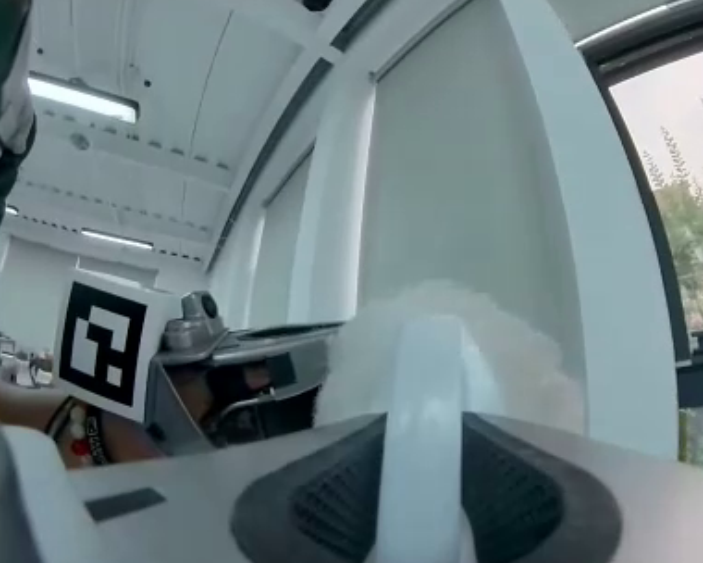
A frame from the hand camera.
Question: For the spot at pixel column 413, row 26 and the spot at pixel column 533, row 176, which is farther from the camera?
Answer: The spot at pixel column 413, row 26, it's more distant.

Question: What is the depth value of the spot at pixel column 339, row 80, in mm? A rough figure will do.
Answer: Around 1180 mm.

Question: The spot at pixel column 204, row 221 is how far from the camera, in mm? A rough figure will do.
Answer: Approximately 3765 mm.

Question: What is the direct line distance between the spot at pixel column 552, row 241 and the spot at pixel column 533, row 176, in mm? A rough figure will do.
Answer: Best guess: 149 mm.

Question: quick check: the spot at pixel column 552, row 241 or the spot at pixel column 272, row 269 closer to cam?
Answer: The spot at pixel column 552, row 241, by the look of it.

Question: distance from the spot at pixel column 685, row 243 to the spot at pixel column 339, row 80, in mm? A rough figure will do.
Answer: Just about 1445 mm.

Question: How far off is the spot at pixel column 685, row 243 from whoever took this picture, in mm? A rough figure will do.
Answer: Close to 284 mm.

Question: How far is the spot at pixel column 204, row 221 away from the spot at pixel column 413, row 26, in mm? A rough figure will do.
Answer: 3620 mm or so.

